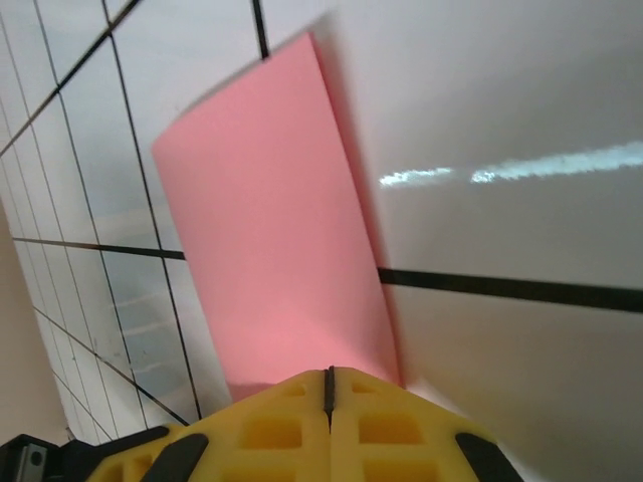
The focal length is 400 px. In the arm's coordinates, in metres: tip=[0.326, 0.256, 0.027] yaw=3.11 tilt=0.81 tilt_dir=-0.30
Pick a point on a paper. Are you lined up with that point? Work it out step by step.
Paper: at (271, 221)
Where the gripper would land, going straight down: (373, 363)
Gap right in the picture: about -0.038 m
Gap up in the picture: about 0.034 m
Picture right, in the arm's axes = (cos(yaw), sin(yaw)) = (cos(3.11), sin(3.11)) = (-1.000, 0.032)
Picture up, in the arm's axes = (-sin(yaw), cos(yaw)) = (-0.032, -1.000)
Move = gap right * picture right + gap up * picture up = -0.038 * (-1.000, 0.032) + 0.034 * (-0.032, -1.000) = (0.037, -0.035) m
Goal = tip + move = (0.326, 0.256) + (0.037, -0.035) = (0.363, 0.221) m
Length of the move = sqrt(0.037^2 + (-0.035)^2) = 0.051 m
Lined up (within 0.02 m)? 0.051 >= 0.02, so no
